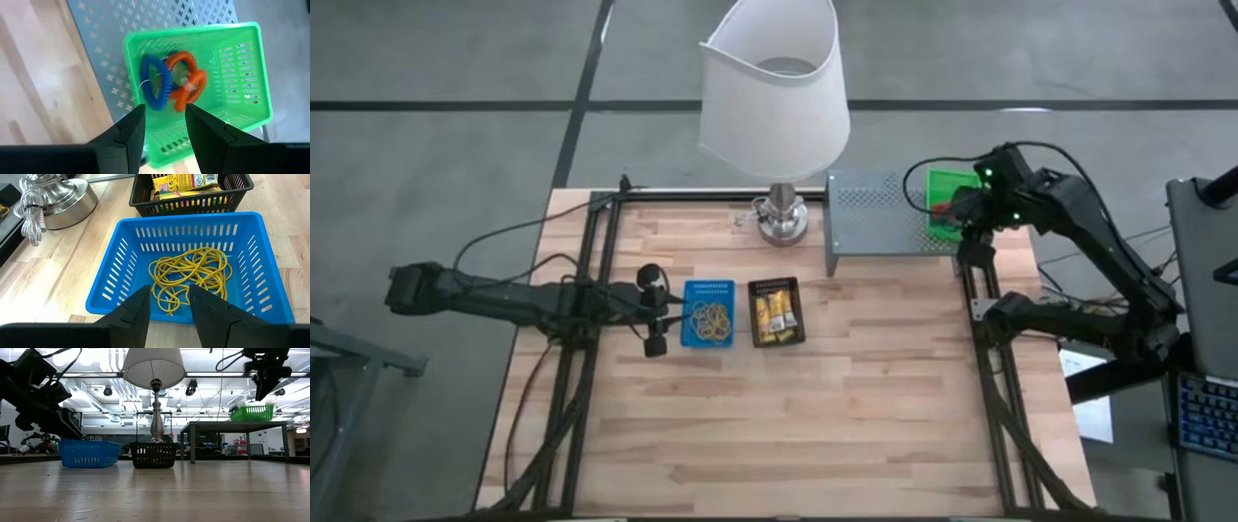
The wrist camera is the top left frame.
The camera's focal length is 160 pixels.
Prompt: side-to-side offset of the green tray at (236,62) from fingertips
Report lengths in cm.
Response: right: 10.9 centimeters

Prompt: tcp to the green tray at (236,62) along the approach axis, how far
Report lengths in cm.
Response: 12.8 centimeters

